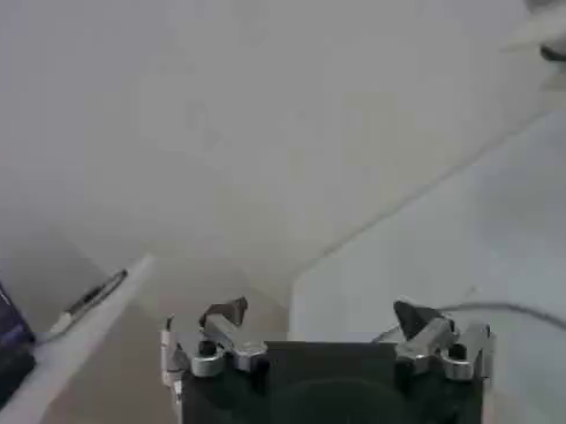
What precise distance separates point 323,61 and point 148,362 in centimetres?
71.4

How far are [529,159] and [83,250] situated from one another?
77.5 cm

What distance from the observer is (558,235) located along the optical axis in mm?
369

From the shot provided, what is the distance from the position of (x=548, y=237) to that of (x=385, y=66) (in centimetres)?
34.0

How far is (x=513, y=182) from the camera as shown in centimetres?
48.8

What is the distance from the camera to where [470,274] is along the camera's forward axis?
40.9 centimetres

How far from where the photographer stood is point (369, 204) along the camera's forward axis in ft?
2.170

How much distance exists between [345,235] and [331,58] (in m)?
0.302

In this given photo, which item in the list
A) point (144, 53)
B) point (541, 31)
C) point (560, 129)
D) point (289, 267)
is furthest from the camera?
point (289, 267)

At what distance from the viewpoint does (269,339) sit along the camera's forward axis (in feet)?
2.597

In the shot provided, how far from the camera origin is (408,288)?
1.519ft

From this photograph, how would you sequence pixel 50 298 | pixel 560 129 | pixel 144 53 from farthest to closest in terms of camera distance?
pixel 50 298 > pixel 144 53 > pixel 560 129

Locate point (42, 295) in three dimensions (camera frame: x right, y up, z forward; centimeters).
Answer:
(-48.8, -17.0, 79.5)

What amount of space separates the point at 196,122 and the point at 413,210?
0.384m

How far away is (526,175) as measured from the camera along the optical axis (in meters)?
0.480

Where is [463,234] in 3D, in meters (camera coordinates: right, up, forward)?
(0.232, -0.029, 0.475)

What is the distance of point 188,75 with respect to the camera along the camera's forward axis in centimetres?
60.7

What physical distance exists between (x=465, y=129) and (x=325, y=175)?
237mm

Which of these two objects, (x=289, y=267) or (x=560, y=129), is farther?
(x=289, y=267)

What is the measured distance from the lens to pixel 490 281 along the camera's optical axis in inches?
15.05

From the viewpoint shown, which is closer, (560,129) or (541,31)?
(541,31)

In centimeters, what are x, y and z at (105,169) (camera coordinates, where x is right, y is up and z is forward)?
(-30.9, 7.3, 67.9)
